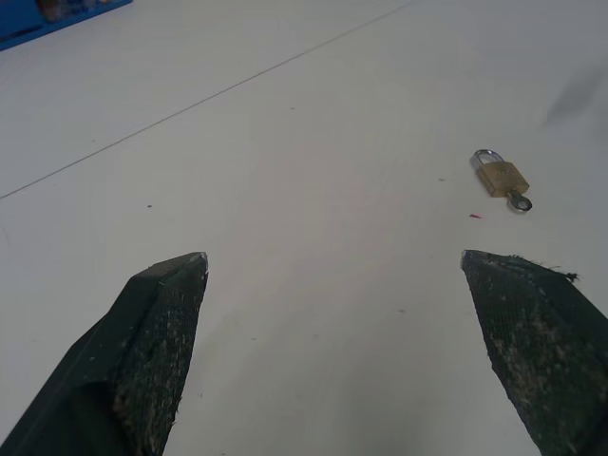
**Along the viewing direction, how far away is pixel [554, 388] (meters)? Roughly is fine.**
~0.07 m.

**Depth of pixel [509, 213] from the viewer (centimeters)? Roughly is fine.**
~22 cm.

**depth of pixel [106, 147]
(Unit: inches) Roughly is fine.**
~11 in.

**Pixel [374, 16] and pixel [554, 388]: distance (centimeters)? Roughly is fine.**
~47 cm.

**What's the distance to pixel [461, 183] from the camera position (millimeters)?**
~240 mm.

